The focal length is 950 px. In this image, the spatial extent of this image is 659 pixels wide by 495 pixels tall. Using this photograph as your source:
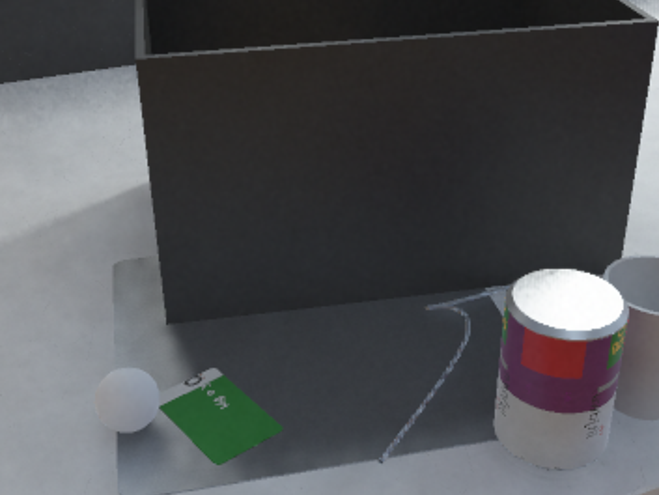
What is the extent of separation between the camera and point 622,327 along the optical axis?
1.855 feet

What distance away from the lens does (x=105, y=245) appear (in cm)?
85.9

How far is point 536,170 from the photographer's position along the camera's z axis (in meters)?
0.74

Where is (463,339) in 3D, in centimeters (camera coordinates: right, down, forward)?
(10.2, 6.9, 72.6)

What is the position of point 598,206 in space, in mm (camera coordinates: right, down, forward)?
(217, -33, 768)

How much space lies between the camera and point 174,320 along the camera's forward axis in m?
0.75

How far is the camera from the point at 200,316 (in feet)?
2.47

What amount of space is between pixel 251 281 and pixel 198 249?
0.167ft

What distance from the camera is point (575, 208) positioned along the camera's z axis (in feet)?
2.51

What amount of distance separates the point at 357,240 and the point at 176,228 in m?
0.14

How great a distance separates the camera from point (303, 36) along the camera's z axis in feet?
3.00

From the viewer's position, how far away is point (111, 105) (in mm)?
1135

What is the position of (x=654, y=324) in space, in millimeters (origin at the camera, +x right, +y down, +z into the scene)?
(205, 48, 602)

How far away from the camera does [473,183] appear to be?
736 mm
